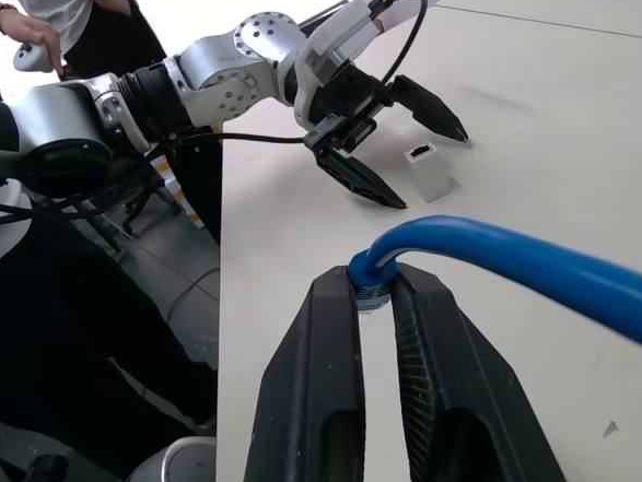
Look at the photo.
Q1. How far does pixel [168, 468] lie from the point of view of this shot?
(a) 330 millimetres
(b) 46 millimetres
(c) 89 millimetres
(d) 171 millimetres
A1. (a) 330 millimetres

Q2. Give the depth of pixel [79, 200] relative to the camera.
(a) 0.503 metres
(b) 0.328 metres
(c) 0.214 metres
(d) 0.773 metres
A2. (b) 0.328 metres

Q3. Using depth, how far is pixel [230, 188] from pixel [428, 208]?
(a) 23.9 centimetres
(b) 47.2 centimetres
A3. (a) 23.9 centimetres

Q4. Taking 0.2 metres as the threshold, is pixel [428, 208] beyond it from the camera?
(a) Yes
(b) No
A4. (a) Yes

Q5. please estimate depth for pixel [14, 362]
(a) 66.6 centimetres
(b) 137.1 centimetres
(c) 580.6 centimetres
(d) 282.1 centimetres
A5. (a) 66.6 centimetres

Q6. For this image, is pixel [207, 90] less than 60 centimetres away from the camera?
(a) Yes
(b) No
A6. (a) Yes

